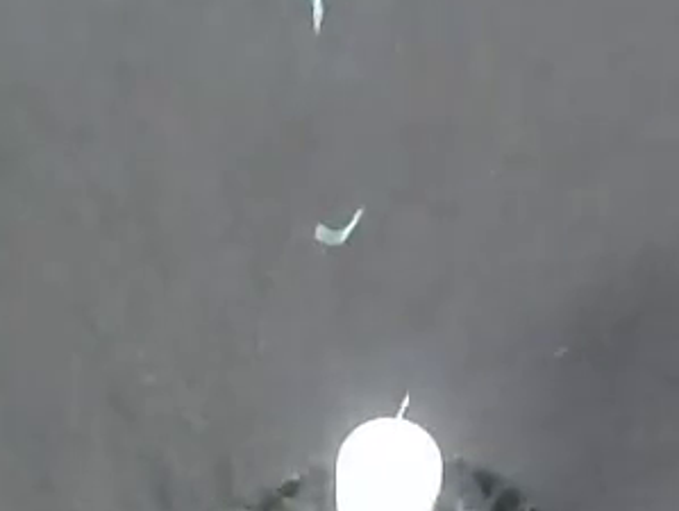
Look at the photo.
what is distance of the point at (661, 176) to the camera
Give it in cm. Roughly is fine.
Roughly 16 cm
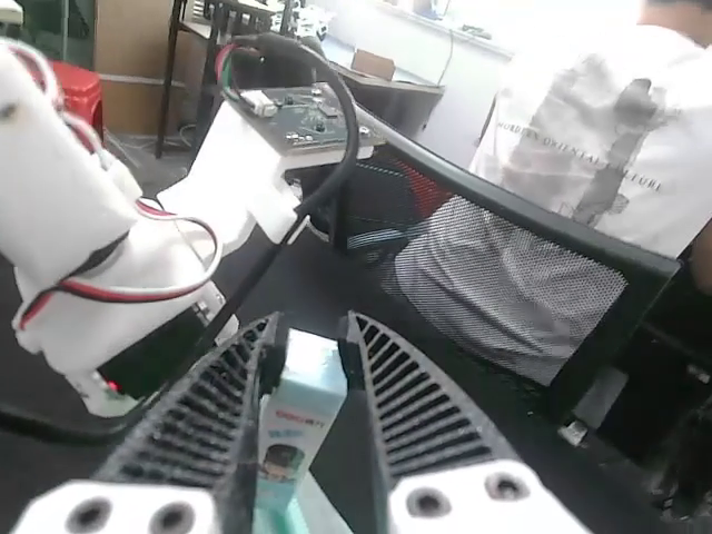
what is distance of the point at (324, 334) to the camera
Give it in cm. Roughly is fine.
Roughly 52 cm
